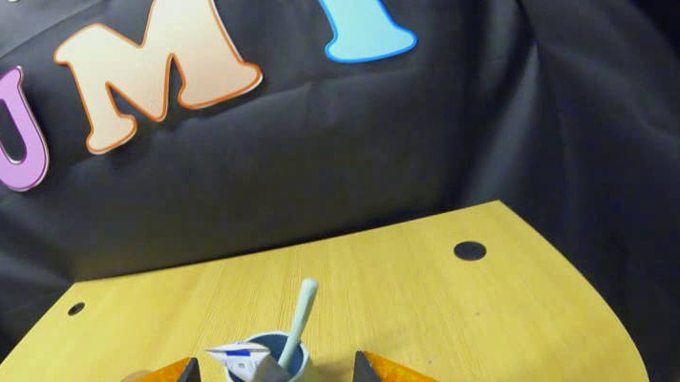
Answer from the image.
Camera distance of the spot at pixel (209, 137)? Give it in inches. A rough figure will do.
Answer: Somewhere near 21 inches.
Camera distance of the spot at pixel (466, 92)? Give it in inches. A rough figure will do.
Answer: Somewhere near 22 inches.
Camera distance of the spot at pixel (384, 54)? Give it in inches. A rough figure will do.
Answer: Somewhere near 20 inches.
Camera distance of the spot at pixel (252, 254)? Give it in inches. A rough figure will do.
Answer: Somewhere near 23 inches.
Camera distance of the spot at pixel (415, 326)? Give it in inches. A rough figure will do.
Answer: Somewhere near 12 inches.
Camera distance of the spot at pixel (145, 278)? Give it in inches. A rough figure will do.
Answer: Somewhere near 22 inches.
